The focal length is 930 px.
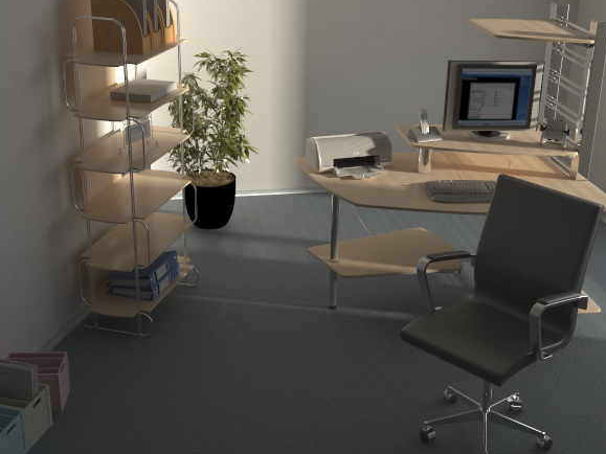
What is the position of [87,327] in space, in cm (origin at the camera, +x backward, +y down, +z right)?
(-477, 51, -108)

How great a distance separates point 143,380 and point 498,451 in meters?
1.64

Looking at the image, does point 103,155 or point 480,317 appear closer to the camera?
point 480,317

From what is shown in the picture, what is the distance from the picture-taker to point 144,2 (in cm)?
430

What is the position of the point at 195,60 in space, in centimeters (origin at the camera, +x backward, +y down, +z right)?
(-606, -108, -69)

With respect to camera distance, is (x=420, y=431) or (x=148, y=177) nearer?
(x=420, y=431)

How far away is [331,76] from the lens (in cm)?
627

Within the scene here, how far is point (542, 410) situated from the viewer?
4129 mm

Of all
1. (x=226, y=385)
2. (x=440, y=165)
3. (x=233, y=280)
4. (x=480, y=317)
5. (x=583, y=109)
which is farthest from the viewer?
(x=233, y=280)

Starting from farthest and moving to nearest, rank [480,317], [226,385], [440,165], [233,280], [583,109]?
[233,280], [440,165], [583,109], [226,385], [480,317]

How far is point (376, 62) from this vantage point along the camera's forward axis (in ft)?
20.6

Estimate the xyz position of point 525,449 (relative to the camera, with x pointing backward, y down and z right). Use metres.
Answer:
(-3.87, 0.94, 0.94)

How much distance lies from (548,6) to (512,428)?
3463 millimetres

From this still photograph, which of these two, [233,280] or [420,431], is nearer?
[420,431]

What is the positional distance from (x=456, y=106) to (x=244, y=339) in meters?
1.62

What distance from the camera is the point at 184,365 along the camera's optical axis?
4.45m

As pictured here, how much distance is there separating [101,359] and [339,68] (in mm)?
2723

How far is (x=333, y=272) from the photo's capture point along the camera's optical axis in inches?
192

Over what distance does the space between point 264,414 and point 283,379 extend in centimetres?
29

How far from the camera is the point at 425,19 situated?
623 cm

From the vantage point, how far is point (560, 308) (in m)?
3.72

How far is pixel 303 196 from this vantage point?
6484mm

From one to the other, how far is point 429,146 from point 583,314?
127cm
